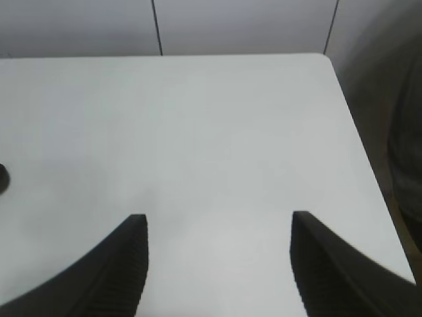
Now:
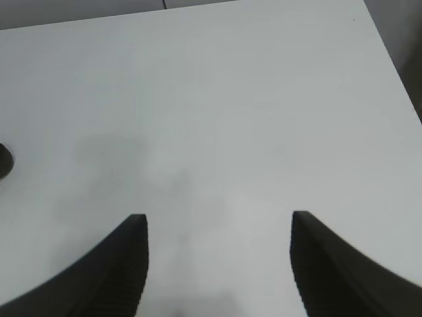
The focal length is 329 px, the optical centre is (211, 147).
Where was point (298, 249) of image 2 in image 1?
on the gripper
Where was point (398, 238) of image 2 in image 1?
hidden
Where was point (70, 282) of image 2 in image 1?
on the gripper
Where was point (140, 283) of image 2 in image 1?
on the gripper
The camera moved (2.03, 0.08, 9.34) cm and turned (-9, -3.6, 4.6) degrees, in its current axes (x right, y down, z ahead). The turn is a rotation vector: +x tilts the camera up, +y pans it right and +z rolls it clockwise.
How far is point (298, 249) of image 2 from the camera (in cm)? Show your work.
Same point in image 1: it moves with the camera, so can't triangulate
Depth ~ 10.9 cm
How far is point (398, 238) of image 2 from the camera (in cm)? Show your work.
Same point in image 1: hidden, so can't triangulate
Depth ~ 33.3 cm
